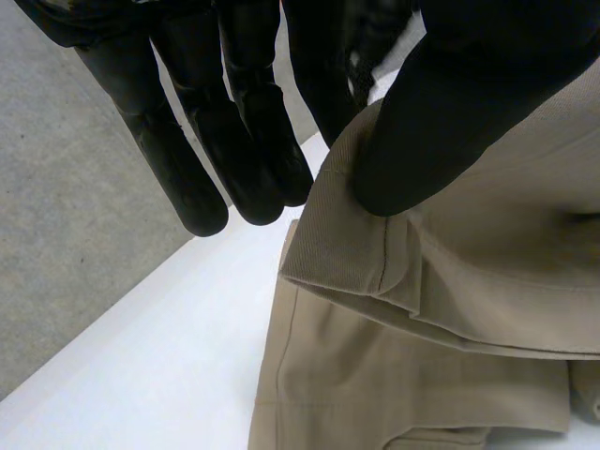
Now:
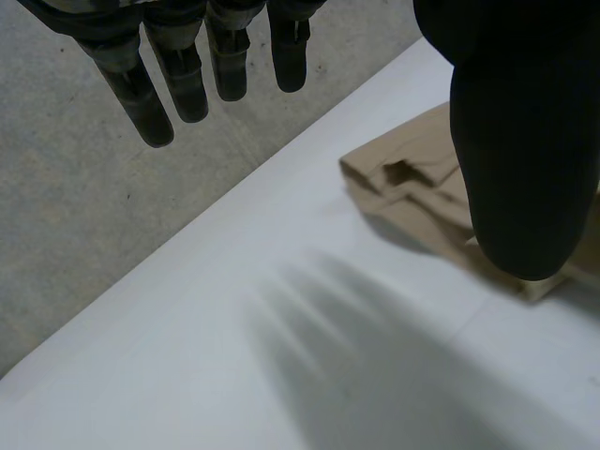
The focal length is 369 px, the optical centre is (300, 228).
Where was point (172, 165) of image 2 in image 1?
[124, 230]
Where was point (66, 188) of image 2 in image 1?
[21, 256]
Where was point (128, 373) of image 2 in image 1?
[84, 420]
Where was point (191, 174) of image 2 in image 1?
[142, 237]
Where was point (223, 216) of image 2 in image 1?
[172, 273]
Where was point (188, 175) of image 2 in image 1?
[139, 238]
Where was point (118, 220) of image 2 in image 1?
[72, 283]
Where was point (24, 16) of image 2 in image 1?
out of view
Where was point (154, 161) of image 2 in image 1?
[107, 227]
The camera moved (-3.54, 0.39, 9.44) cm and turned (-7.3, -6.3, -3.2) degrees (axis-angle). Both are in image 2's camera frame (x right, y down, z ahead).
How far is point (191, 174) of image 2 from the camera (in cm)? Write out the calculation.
Match in image 1: (142, 237)
Lens distortion: small
Without the rotation = (142, 237) rotated by (7.3, 6.3, 3.2) degrees = (188, 183)
Disparity in y = 183 − 174 = 9 px, too small to triangulate
Estimated depth ≈ 64.9 cm
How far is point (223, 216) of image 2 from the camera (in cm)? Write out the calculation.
Match in image 1: (172, 273)
Lens distortion: small
Without the rotation = (172, 273) rotated by (7.3, 6.3, 3.2) degrees = (216, 219)
Disparity in x = 216 − 223 = -7 px, too small to triangulate
Estimated depth ≈ 58.3 cm
